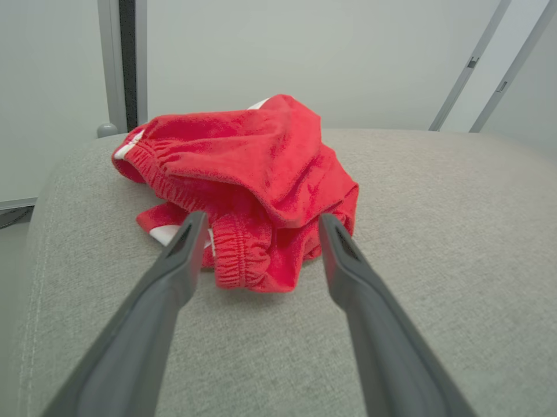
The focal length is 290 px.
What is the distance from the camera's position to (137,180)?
0.808 feet

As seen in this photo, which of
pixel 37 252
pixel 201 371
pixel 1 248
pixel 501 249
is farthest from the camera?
pixel 1 248

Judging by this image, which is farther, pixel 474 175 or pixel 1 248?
pixel 1 248

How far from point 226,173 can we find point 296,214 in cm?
4.2

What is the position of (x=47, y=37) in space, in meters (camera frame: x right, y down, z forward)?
(-0.375, -0.279, 0.426)

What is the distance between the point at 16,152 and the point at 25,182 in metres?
0.069

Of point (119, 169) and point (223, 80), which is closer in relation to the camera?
point (119, 169)

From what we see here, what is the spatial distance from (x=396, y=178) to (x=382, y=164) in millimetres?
32

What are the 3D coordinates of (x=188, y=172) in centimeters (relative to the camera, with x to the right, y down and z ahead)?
(-4.8, -1.9, 14.9)

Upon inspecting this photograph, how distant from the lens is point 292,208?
6.09 inches

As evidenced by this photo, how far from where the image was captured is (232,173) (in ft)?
0.467

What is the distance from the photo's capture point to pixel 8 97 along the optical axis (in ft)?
1.457

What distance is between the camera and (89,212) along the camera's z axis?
0.751ft

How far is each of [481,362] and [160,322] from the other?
196mm

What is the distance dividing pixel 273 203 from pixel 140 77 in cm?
53.8

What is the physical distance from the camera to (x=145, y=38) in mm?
501

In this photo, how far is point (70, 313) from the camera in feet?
0.544

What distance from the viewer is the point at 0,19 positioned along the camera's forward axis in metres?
0.382

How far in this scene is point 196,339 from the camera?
154 millimetres

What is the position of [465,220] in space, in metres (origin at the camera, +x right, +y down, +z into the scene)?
(0.189, 0.012, 0.294)

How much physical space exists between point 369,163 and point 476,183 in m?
0.150

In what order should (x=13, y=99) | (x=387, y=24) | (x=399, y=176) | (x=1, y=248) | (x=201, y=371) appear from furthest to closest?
(x=387, y=24), (x=1, y=248), (x=13, y=99), (x=399, y=176), (x=201, y=371)

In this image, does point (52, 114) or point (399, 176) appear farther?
point (52, 114)
